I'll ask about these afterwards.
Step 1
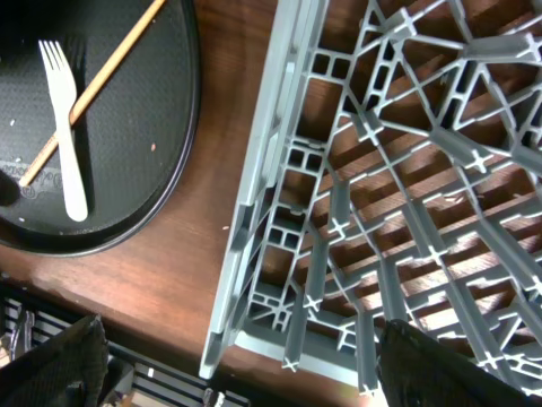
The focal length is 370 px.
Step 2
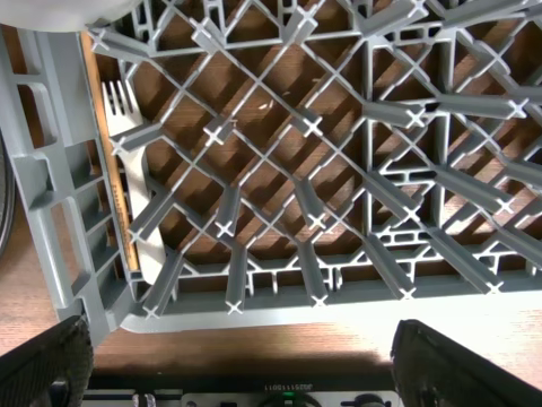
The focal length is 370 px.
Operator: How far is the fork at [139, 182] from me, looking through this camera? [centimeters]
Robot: Approximately 26.8 cm.
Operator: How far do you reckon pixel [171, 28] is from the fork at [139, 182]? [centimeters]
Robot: Approximately 11.3 cm.
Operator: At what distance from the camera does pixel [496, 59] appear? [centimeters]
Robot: Approximately 25.1 cm.
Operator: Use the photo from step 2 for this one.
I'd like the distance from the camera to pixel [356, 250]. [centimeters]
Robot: Approximately 31.0 cm.
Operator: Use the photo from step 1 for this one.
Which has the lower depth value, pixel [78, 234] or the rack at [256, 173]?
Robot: The rack at [256, 173].
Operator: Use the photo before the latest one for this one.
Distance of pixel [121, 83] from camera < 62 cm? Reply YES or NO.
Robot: YES.
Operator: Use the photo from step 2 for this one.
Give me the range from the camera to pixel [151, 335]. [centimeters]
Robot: Approximately 34.4 cm.
